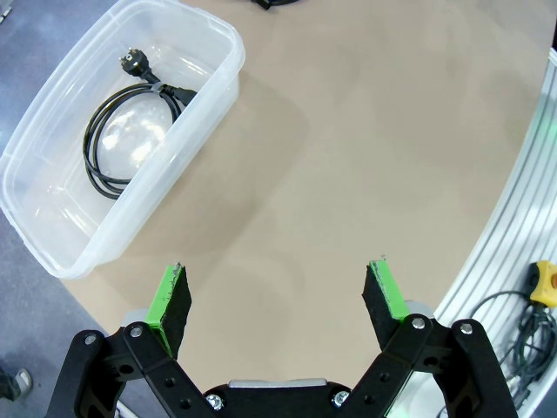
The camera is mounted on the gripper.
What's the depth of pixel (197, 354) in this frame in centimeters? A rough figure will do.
37 centimetres
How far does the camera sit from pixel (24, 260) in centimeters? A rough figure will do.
131 centimetres
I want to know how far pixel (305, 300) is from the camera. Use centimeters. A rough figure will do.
38 centimetres
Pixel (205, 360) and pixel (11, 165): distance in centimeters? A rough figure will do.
37 centimetres
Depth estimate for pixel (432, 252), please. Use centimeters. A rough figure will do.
37 centimetres
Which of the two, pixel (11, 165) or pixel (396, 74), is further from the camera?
pixel (396, 74)
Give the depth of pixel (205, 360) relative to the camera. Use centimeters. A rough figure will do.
37 centimetres
